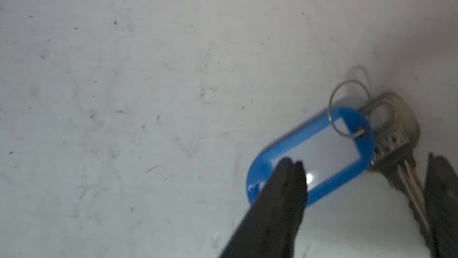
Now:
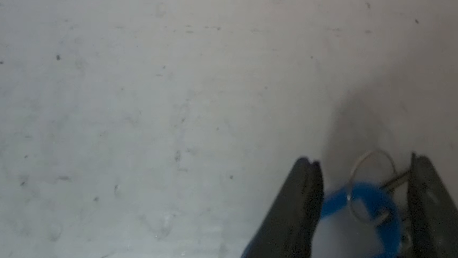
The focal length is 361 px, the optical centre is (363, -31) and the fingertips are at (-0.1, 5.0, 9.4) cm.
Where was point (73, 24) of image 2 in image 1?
out of view
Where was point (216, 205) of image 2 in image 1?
[232, 129]
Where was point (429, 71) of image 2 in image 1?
[396, 19]
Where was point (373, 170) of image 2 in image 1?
[351, 97]
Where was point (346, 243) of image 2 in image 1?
[329, 153]
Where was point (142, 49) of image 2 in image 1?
[175, 14]
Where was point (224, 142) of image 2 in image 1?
[237, 81]
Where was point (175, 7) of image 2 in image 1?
out of view
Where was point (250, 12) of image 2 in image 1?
out of view
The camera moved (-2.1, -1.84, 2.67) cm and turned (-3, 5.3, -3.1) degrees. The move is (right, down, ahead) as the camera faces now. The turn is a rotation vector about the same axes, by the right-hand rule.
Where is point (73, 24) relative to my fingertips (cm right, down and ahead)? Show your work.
Match in image 1: out of view, so can't triangulate
Estimated depth ≈ 11.2 cm
Right of the camera = (x - centre x) × depth / focal length = (73 - 363) × 11.2 / 361 = -9.0 cm
Down from the camera = (y - centre y) × depth / focal length = (24 - (-31)) × 11.2 / 361 = 1.7 cm
From the fingertips = (right, down, depth) - fingertips = (-9.0, 1.7, 11.2) - (-0.1, 5.0, 9.4) = (-8.9, -3.3, 1.8) cm
Would the fingertips close on that exact spot? no
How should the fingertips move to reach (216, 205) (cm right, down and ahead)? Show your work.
Match in image 1: (232, 129)
Lens distortion: small
With the camera's turn undone = (232, 129) rotated by (3, -5.3, 3.1) degrees = (188, 104)
Shift in y = 104 - 205 = -101 px
Pixels from centre = 104 - (-31) = 135 px
Depth = (focal length × move down - pixels from centre × move ahead) / shift = (361 × (-1.84) - 135 × 2.67) / (-101) = (-664.24 - 360.45) / (-101) = -1024.69 / (-101) = 10.1 cm
Right of the camera ≈ -4.1 cm
Down from the camera ≈ 6.2 cm
From the fingertips = (right, down, depth) - fingertips = (-4.1, 6.2, 10.1) - (-0.1, 5.0, 9.4) = (-4.0, 1.2, 0.7) cm
Would the fingertips close on that exact spot? maybe
